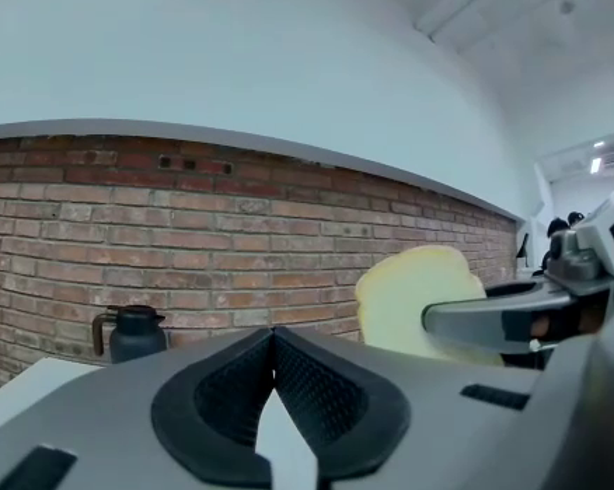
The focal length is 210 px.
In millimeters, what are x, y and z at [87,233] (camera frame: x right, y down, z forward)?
(-602, -24, 401)

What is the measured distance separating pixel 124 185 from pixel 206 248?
310 mm

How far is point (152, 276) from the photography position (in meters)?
0.49

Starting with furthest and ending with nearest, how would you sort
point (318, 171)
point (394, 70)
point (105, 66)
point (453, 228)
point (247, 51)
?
point (453, 228) > point (394, 70) > point (318, 171) > point (247, 51) > point (105, 66)

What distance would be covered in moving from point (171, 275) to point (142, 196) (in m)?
0.24

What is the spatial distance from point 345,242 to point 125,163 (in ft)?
2.55

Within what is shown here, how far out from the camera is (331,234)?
76.0 centimetres

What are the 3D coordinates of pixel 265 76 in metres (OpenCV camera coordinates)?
(-0.109, -0.505, 0.514)

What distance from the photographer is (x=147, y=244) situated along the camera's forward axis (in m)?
0.49

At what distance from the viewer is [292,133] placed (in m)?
0.55

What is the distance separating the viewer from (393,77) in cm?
80.5

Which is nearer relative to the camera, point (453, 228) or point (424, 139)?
point (424, 139)

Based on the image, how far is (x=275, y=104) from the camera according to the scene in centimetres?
52.6

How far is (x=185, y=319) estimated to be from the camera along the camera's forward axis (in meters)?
0.53

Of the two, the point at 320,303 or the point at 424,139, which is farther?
the point at 424,139

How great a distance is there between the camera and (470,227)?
4.297 ft

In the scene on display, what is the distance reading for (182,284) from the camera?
52.8 cm

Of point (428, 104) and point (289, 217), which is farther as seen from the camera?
point (428, 104)

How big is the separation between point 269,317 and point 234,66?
77.4 centimetres

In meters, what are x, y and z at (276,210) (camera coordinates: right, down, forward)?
(-0.096, -0.111, 0.667)

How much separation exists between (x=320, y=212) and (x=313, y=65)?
0.53 meters

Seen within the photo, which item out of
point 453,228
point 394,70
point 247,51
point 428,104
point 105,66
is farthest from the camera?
point 453,228

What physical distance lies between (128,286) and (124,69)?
1.998 feet
